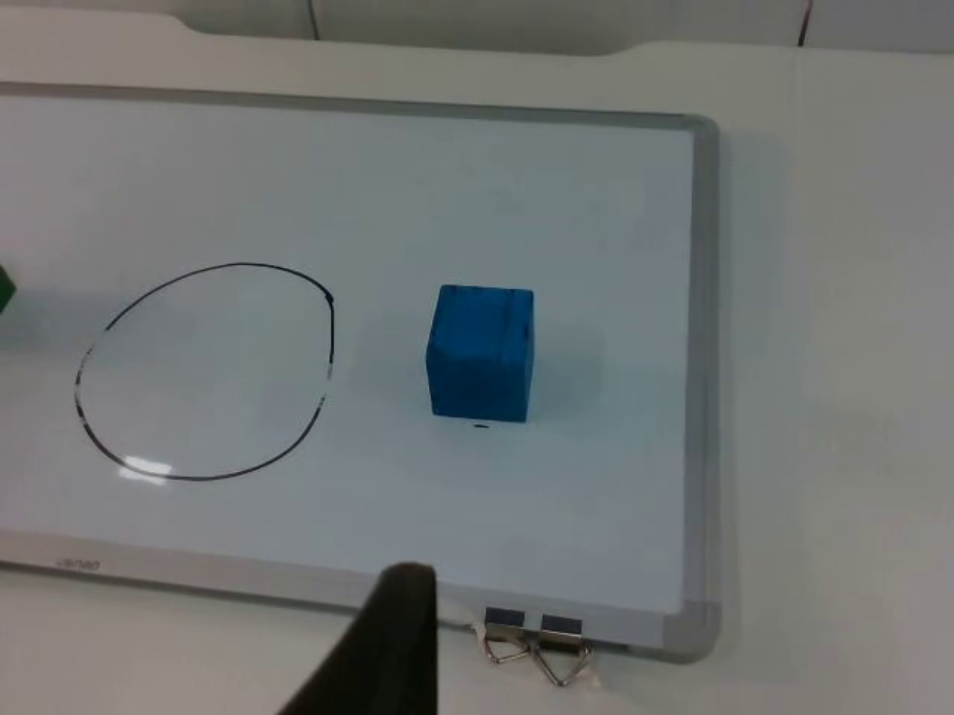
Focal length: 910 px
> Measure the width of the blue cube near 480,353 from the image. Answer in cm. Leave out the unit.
5.1
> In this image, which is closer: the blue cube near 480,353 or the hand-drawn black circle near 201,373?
blue cube
